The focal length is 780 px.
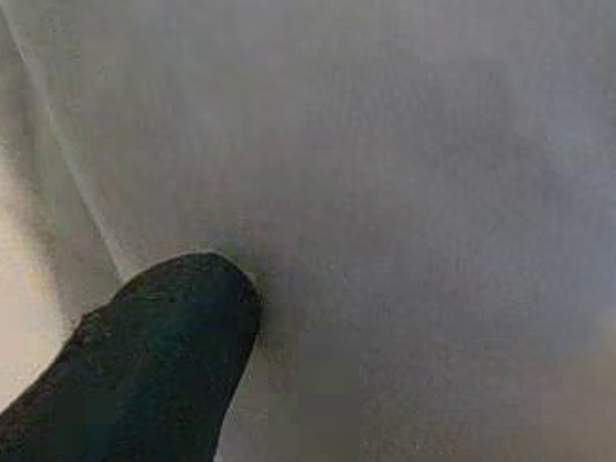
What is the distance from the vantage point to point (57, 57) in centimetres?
14.8

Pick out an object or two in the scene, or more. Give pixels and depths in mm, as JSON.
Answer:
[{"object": "grey pillow", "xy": [457, 126], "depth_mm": 98}]

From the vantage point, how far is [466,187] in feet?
0.315

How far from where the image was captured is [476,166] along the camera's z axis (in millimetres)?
96

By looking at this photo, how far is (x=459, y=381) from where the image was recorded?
9.4 centimetres

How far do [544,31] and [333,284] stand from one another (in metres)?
0.042

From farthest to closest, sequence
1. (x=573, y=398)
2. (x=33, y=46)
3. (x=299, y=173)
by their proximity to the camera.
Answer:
(x=33, y=46) > (x=299, y=173) > (x=573, y=398)

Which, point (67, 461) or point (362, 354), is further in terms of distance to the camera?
point (362, 354)

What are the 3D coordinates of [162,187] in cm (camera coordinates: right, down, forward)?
(-2.2, -0.7, 12.4)

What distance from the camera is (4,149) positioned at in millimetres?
211

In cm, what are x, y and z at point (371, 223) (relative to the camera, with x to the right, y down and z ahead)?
(0.8, -0.1, 10.2)

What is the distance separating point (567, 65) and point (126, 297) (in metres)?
0.059

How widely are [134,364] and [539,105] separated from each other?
56 mm

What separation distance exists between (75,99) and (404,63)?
2.63 inches

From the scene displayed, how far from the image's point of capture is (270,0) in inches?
4.59

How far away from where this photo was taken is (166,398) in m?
0.076

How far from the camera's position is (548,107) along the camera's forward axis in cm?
9.4

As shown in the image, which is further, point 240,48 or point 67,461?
point 240,48
